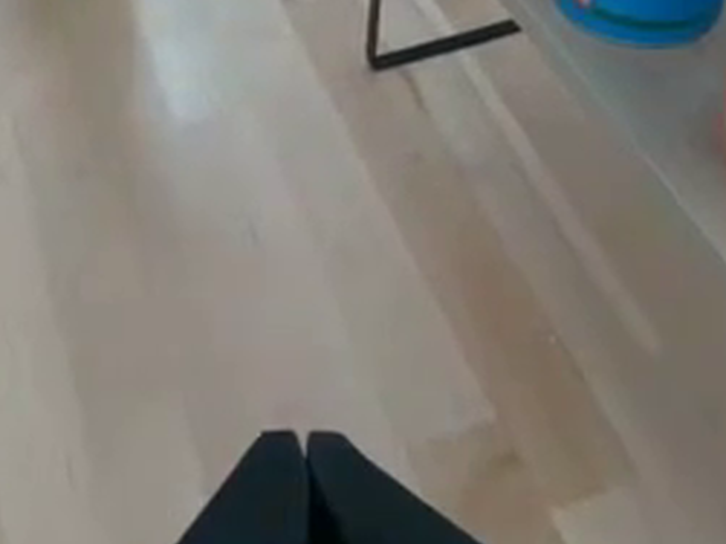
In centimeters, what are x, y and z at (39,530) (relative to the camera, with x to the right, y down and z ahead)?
(-14.7, 11.8, 40.6)

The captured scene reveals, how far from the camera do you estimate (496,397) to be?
0.463 m

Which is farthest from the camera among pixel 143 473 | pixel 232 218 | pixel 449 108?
pixel 449 108

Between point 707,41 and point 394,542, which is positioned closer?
point 394,542

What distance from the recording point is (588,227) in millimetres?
527

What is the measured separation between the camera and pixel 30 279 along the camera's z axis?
48.6cm

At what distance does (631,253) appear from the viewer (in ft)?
1.703

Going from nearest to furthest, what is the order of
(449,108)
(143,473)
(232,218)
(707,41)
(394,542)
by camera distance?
(394,542)
(707,41)
(143,473)
(232,218)
(449,108)

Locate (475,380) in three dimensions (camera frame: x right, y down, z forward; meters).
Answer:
(0.053, 0.053, 0.468)

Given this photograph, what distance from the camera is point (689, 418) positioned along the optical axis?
464 mm

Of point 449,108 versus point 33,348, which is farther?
point 449,108

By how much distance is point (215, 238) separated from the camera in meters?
0.509

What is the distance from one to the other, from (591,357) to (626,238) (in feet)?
0.259

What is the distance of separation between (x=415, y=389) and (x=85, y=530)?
170 millimetres

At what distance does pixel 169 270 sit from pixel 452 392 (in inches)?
6.30

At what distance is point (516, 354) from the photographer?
1.567 feet

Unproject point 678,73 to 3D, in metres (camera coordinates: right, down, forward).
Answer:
(0.118, -0.075, 0.383)

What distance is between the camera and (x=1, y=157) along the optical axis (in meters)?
0.536

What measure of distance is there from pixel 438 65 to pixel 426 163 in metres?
0.082

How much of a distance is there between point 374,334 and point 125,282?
13.4cm

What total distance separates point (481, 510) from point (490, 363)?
0.253 ft

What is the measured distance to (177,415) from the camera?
1.460 ft

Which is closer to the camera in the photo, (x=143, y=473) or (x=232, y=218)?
(x=143, y=473)
